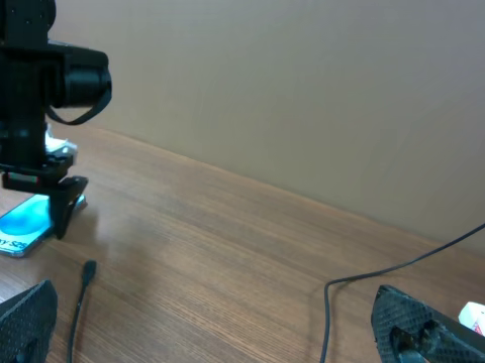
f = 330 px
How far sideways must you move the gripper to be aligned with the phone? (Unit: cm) It comes to 23.7 centimetres to the left.
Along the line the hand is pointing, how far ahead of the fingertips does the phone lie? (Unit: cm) 24.3 centimetres from the fingertips.
